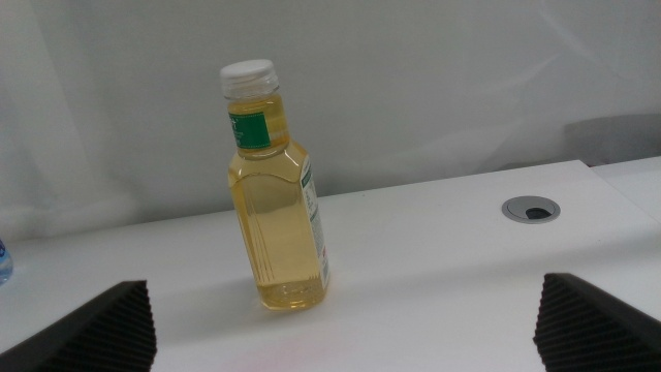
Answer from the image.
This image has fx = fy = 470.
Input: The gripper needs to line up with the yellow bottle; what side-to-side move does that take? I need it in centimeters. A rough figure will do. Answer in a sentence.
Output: In the left-right direction, the yellow bottle is displaced from the claw by 5 centimeters to the left.
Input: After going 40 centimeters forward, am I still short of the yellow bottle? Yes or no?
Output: No
